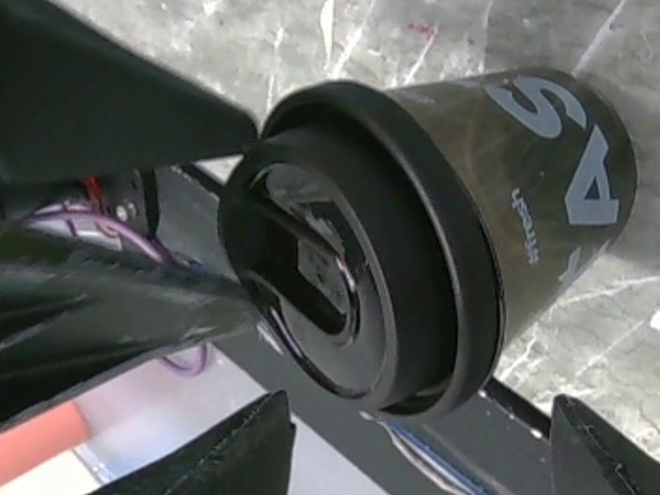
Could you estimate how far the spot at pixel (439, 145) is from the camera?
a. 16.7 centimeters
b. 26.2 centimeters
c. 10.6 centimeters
a.
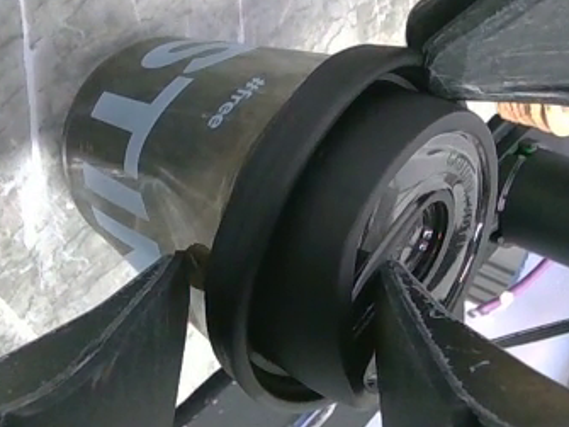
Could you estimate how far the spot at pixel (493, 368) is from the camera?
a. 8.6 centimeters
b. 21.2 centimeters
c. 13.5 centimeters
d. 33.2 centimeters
a.
